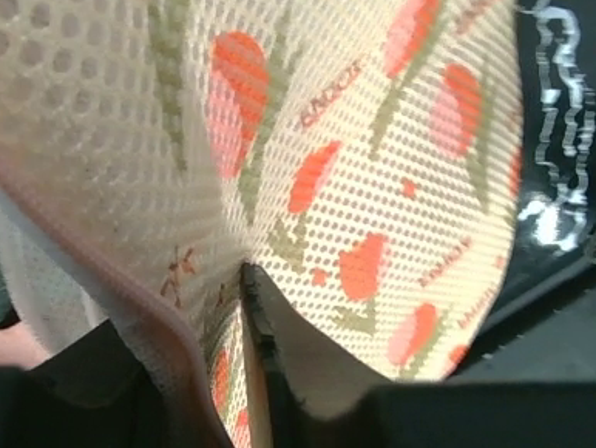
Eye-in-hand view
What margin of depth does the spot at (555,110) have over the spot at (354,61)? 12.4 centimeters.
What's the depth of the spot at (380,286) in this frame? 19.4 centimeters.
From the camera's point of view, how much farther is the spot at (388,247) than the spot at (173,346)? 9.9 centimeters.
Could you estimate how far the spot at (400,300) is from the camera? 20.5 centimeters.
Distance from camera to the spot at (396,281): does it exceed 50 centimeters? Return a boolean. False
